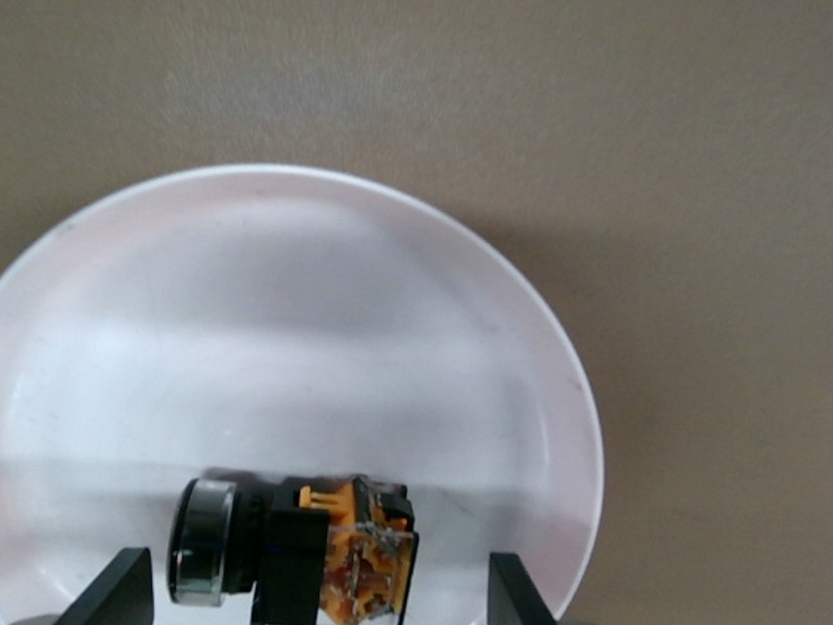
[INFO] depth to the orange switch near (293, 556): 15 centimeters
